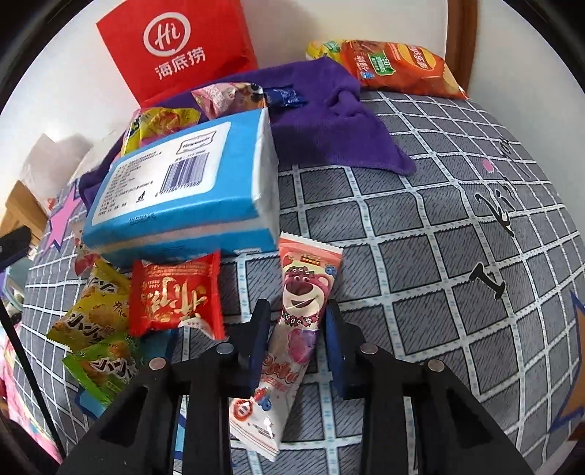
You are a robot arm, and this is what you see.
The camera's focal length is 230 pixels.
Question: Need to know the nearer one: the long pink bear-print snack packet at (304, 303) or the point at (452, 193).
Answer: long pink bear-print snack packet at (304, 303)

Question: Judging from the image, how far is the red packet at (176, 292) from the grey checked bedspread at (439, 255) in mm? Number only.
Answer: 168

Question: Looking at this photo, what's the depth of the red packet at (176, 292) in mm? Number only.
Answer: 120

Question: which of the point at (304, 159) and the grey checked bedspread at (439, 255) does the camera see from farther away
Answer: point at (304, 159)

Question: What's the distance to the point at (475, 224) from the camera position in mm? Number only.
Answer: 130

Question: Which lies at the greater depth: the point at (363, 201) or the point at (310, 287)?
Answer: point at (363, 201)

